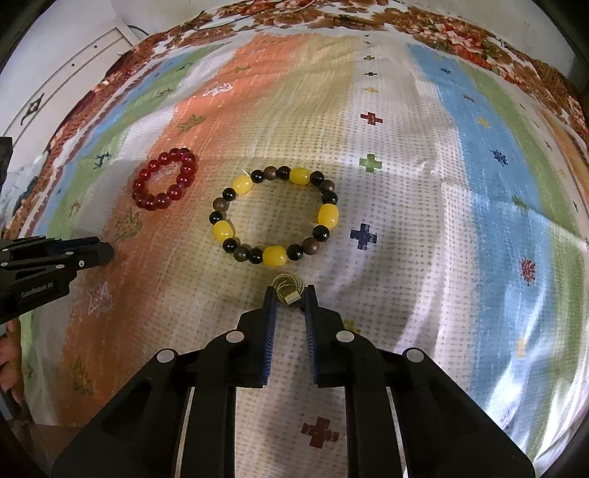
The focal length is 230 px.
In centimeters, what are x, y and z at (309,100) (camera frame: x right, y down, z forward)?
(1.6, -13.8, 19.3)

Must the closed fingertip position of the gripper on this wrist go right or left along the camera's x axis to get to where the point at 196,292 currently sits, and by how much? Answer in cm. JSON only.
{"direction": "left", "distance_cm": 6.1}

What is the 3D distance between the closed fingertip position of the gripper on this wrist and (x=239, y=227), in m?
0.059

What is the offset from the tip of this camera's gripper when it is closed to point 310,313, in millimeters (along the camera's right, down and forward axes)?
(6, -5, -35)

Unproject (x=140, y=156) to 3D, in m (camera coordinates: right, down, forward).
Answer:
(-0.174, -0.096, 0.200)

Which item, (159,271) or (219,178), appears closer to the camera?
(159,271)

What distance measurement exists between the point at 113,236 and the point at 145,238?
46 millimetres

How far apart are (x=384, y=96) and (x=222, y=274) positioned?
22.3cm

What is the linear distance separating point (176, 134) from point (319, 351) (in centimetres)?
24.5

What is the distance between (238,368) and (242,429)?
6.8 centimetres

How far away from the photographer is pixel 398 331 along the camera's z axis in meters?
0.104

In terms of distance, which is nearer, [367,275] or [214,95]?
[367,275]

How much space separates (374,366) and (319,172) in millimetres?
119

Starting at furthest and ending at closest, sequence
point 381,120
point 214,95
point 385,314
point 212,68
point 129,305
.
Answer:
point 212,68 → point 214,95 → point 381,120 → point 129,305 → point 385,314

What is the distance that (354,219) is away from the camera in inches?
5.24

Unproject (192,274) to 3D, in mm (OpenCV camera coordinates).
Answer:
(-65, 22, 133)

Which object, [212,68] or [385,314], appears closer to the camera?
[385,314]

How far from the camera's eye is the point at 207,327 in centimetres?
11.8

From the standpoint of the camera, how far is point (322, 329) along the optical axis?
8.2 centimetres

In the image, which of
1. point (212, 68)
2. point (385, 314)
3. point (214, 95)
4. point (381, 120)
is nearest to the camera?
point (385, 314)

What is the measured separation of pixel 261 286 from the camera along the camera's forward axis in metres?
0.126

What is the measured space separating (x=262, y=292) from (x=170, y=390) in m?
0.079

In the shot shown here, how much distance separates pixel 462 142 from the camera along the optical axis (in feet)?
0.488

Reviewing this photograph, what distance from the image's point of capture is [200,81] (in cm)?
26.2

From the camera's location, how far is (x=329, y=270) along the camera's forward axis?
0.404ft

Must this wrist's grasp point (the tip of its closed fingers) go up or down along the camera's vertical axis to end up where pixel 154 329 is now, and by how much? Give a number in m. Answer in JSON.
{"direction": "down", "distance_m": 0.022}

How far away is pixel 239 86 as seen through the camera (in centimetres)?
23.1
